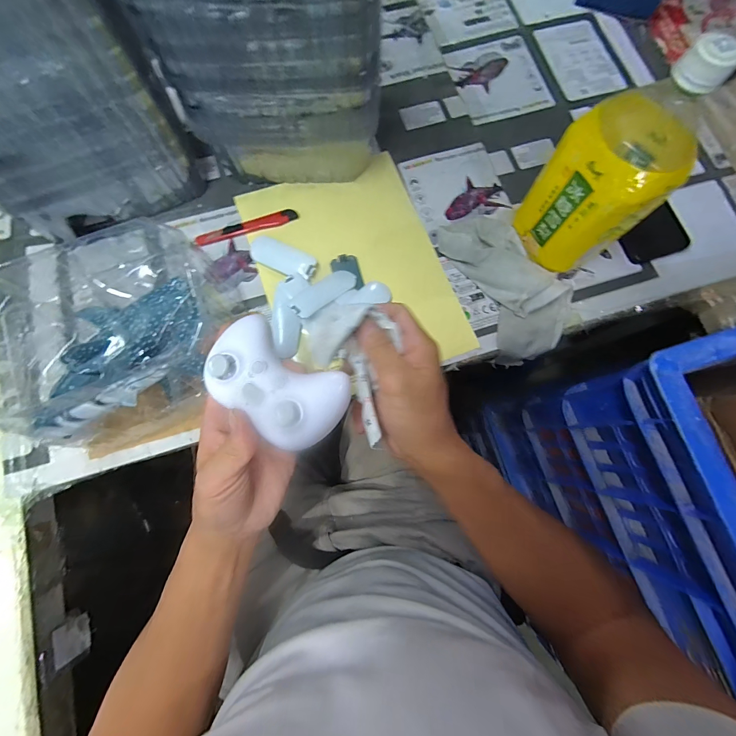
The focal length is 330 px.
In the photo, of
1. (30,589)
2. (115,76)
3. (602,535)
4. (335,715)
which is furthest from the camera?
(602,535)

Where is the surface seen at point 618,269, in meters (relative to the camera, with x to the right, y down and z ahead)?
(0.303, -0.118, 0.395)

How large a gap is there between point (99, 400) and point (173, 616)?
19.2 centimetres

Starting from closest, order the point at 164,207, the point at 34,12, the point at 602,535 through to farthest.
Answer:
the point at 34,12
the point at 164,207
the point at 602,535

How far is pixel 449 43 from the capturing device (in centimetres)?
47.4

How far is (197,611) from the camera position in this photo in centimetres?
27.5

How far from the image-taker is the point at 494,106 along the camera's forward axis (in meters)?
0.448

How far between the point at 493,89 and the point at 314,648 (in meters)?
0.675

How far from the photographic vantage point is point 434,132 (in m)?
0.439

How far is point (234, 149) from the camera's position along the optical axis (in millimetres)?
365

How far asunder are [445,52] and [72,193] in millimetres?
516

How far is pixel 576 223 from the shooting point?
313 mm

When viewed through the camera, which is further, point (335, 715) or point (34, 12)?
point (34, 12)

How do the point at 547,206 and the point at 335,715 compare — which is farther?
the point at 547,206

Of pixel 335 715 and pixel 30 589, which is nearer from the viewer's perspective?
pixel 335 715

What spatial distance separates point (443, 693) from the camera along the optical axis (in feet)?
0.623

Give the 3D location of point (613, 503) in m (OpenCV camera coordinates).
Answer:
(0.310, 0.172, 0.415)

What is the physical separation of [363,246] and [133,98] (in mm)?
252

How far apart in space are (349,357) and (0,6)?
325 mm

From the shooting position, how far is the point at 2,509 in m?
0.327

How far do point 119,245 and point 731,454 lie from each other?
2.267ft

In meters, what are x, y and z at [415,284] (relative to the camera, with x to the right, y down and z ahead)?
(0.058, -0.102, 0.401)

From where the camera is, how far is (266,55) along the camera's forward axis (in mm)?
277
